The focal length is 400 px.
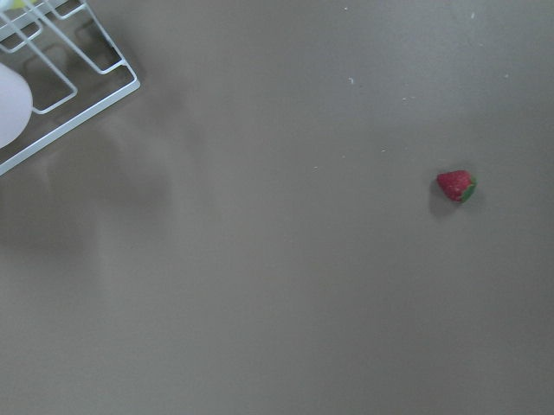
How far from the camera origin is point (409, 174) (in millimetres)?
422

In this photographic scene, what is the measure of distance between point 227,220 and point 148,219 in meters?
0.077

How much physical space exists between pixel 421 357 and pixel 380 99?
267 millimetres

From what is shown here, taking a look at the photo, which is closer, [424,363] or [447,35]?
[424,363]

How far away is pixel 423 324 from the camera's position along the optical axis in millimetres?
398

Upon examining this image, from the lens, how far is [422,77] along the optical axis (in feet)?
1.445

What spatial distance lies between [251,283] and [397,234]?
15.6cm

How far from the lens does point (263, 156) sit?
1.357ft

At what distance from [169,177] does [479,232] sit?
1.060ft

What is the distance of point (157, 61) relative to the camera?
16.62 inches

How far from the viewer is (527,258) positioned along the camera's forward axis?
416mm

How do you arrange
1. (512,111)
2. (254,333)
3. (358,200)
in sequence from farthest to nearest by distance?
(512,111), (358,200), (254,333)

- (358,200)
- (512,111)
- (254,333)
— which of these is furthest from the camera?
(512,111)

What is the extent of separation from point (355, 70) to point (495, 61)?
16.1 centimetres

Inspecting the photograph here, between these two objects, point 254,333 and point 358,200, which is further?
point 358,200

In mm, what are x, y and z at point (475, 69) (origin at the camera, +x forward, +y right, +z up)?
(446, 220, 156)

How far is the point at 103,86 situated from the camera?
1.357ft

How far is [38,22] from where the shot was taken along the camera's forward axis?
0.418m

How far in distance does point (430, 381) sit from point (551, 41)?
0.402 meters

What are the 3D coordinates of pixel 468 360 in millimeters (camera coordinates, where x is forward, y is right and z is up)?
(395, 188, -148)

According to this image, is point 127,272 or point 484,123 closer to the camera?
point 127,272

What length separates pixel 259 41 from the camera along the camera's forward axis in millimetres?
434

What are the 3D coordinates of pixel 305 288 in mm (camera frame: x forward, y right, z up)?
(395, 27, -77)
